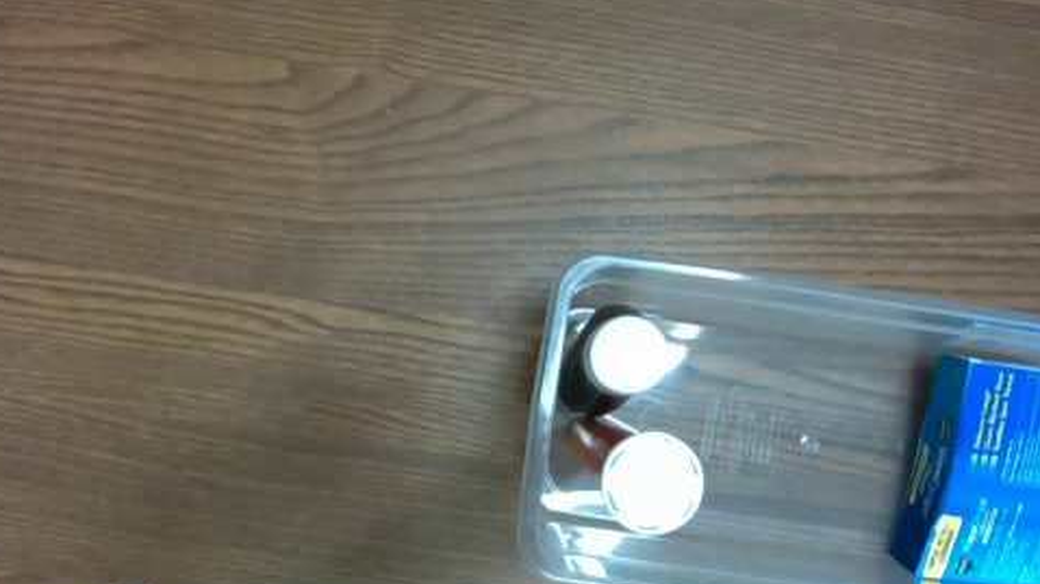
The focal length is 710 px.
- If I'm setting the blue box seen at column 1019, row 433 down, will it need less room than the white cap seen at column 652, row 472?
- no
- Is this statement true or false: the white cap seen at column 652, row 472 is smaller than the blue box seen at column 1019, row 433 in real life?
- true
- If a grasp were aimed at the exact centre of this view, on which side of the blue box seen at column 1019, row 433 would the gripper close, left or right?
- left
